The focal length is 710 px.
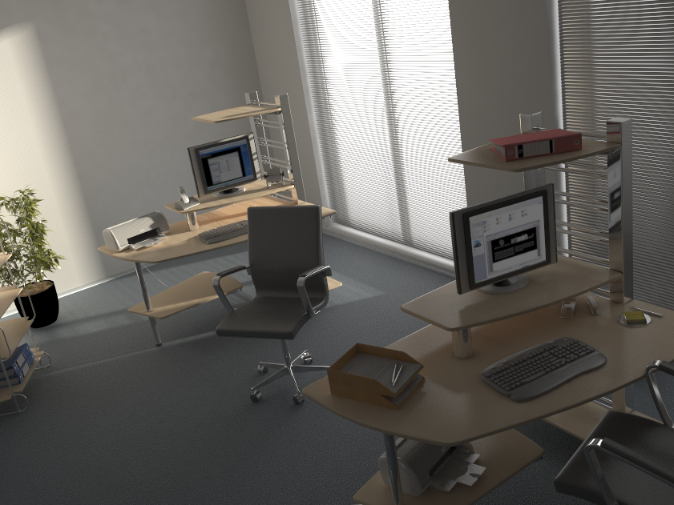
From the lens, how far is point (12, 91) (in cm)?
582

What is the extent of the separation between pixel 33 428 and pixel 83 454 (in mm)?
555

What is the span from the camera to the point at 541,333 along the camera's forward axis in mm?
3054

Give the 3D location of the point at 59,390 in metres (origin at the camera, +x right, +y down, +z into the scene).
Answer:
(-1.85, 0.92, 4.77)

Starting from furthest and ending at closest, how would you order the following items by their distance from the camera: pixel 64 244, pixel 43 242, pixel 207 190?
pixel 64 244
pixel 43 242
pixel 207 190

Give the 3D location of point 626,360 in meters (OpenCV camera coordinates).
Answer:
(1.13, 0.42, 2.76)

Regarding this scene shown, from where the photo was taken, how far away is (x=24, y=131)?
19.5 ft

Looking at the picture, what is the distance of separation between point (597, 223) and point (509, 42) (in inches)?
48.5

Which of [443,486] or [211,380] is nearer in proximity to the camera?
[443,486]

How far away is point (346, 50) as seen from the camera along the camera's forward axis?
19.1 ft

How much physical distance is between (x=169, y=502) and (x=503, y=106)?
305cm

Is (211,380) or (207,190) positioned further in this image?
(207,190)

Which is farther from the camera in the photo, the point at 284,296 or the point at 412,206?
the point at 412,206

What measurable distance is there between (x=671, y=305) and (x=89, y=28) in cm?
502

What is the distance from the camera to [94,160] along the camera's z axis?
20.7 feet

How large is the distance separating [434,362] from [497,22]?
2401 millimetres

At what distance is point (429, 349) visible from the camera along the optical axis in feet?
10.1

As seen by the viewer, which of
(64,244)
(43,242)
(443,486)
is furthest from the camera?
(64,244)

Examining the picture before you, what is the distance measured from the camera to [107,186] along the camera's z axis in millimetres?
6433

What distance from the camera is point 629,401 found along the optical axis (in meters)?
3.39

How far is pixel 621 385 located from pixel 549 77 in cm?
218

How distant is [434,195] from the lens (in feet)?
18.1

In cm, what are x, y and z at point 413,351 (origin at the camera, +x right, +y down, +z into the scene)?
(33, 43, 308)
